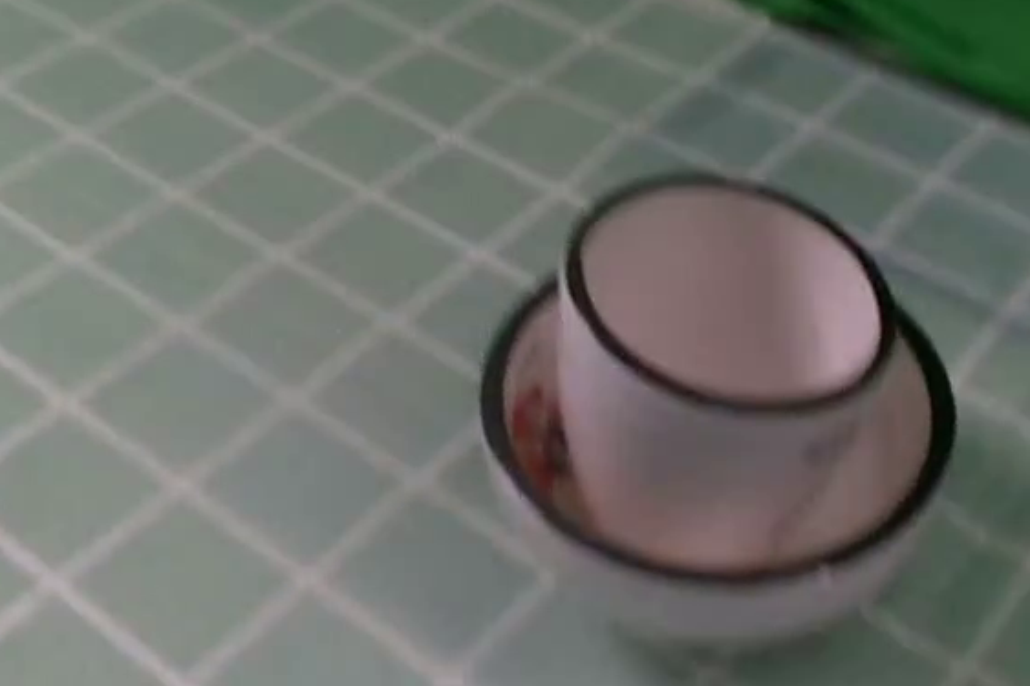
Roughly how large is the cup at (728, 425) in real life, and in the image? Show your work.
Real span ~ 9.3 cm
Opposite edges: (728, 180), (728, 566)
Span in the image = 566 - 180 = 386 px
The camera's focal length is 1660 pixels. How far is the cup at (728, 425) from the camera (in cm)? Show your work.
Distance from the camera = focal length * real span / span in the image = 1660 * 9.3 / 386 = 40.0 cm
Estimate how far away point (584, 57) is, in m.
0.60
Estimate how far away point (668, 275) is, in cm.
40.4
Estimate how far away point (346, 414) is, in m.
0.46
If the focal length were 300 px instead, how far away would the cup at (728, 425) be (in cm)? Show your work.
Distance from the camera = focal length * real span / span in the image = 300 * 9.3 / 386 = 7.2 cm
